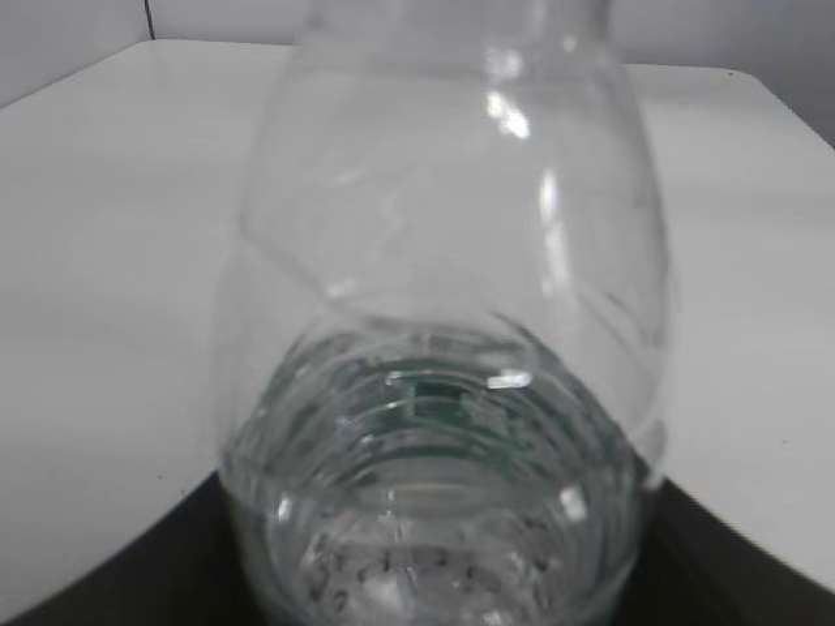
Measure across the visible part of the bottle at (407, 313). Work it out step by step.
Real size: about 20.4 cm
Endpoints: (218, 313), (667, 313)
Size in the image = 667 - 218 = 449 px
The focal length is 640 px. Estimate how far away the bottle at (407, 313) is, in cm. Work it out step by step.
Depth = focal length * real size / size in the image = 640 * 20.4 / 449 = 29.1 cm
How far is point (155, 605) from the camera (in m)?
0.070
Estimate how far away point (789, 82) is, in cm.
63.8
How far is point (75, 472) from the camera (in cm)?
20.9
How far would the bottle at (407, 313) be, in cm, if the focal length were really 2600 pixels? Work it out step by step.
Depth = focal length * real size / size in the image = 2600 * 20.4 / 449 = 118.1 cm
